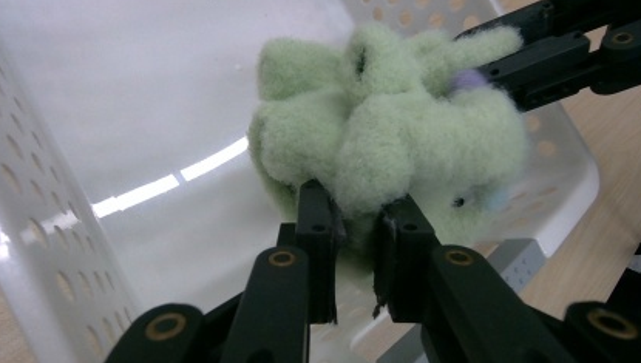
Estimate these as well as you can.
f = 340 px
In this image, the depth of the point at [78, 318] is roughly 8.0 cm.
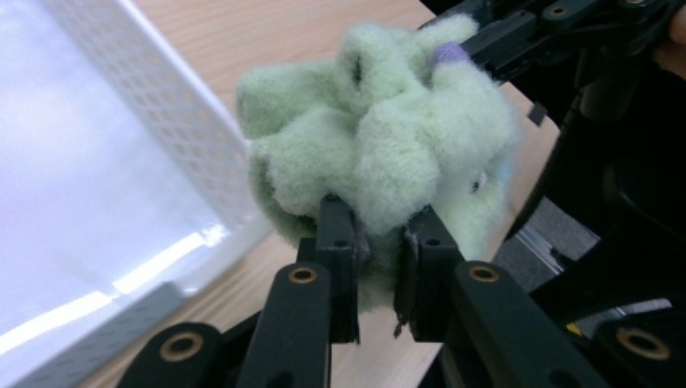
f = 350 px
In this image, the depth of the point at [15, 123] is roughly 21.1 cm.
